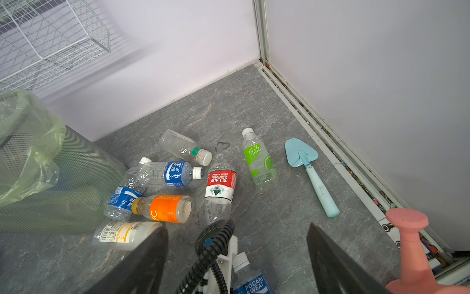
Q1. With zero at the image's left edge, would a horizontal ruler reading at the white-capped bottle near x=182, y=146 exceed one at the pale blue trowel?
A1. no

Q2. To decrease the gap between the pale blue trowel and the white-capped bottle near x=182, y=146 by moving only the pale blue trowel, do I sweep it left or right in the image?
A2. left

